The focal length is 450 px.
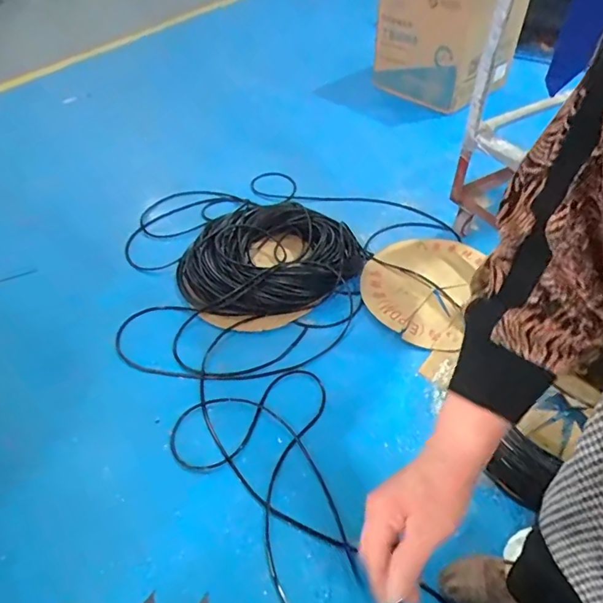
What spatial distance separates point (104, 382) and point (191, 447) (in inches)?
12.10

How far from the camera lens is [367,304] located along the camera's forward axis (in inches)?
53.60

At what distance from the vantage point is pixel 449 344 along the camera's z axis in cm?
127.7

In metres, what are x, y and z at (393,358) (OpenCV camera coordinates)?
(0.260, 0.162, 1.266)

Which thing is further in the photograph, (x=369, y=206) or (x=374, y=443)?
(x=369, y=206)

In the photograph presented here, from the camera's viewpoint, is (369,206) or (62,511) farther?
(369,206)

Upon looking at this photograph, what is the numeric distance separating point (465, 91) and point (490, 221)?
954 mm

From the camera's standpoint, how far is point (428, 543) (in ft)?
1.050

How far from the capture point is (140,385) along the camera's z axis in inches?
46.88

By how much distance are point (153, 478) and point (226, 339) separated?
40.5cm

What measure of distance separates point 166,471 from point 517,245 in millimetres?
984

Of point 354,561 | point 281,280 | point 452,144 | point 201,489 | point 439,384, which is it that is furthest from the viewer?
point 452,144

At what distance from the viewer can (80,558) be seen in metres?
1.038

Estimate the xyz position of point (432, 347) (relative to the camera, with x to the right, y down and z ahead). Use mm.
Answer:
(371, 131, 1274)

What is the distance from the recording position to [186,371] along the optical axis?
1223mm

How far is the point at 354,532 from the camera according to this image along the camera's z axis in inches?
37.48

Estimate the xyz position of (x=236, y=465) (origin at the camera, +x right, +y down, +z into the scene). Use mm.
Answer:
(-154, 389, 1070)

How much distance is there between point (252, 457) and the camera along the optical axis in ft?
3.545

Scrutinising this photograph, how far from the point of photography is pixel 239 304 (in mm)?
1320

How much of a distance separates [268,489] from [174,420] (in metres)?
0.296

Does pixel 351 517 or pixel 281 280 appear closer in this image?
pixel 351 517

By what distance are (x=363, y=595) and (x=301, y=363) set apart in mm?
566

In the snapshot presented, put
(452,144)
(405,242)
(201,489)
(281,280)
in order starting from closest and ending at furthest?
1. (201,489)
2. (281,280)
3. (405,242)
4. (452,144)
